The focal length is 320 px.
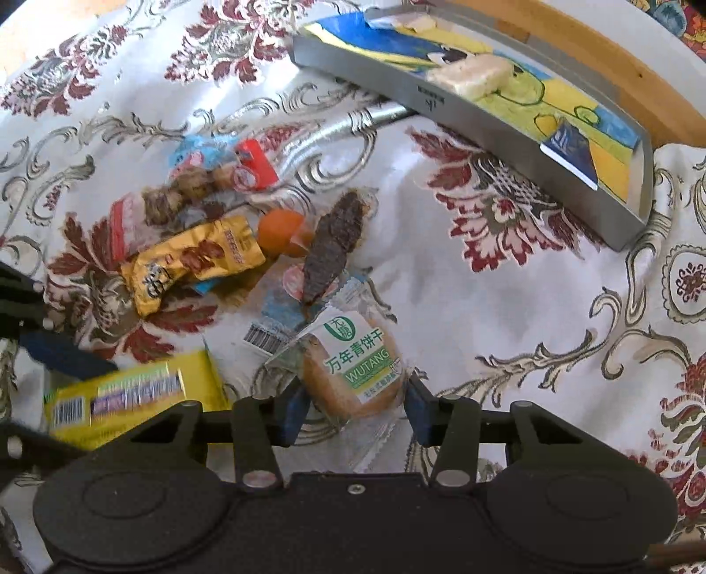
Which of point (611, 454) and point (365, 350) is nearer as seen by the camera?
point (611, 454)

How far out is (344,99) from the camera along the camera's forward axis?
271 millimetres

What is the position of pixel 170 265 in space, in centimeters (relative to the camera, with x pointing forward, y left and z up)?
(19.6, 12.6, 2.6)

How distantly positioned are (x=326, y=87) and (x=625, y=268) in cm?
31.0

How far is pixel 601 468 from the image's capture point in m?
0.048

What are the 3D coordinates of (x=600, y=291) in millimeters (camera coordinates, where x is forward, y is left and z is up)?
(166, -153, 8)

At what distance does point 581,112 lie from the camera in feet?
0.913

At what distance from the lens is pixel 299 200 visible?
0.223 meters

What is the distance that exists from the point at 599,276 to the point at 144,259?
1.026 ft

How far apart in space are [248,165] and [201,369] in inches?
6.26

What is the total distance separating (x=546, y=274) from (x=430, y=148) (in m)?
0.122

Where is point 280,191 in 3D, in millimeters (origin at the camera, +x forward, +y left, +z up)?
(223, 55, 81)

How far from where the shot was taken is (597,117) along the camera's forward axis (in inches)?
10.85

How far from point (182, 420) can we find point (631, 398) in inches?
8.94

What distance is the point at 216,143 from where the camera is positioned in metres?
0.250

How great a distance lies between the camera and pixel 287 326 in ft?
0.600

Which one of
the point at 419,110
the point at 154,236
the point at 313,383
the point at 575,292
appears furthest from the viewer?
the point at 419,110

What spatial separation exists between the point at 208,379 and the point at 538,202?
0.758 ft

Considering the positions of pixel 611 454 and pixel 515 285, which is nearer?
pixel 611 454

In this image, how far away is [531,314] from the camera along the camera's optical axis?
18.5 cm

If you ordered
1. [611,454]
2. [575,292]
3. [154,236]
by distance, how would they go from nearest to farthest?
[611,454]
[575,292]
[154,236]

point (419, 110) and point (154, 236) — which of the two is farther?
point (419, 110)

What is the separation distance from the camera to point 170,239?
0.696 ft
